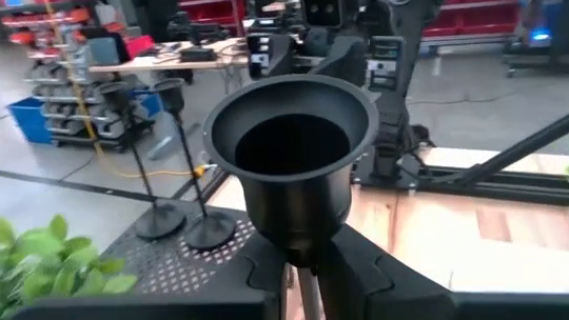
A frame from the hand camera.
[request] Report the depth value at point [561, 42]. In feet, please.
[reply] 11 ft
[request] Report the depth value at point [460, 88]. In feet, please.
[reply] 11 ft
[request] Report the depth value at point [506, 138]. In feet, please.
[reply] 8 ft
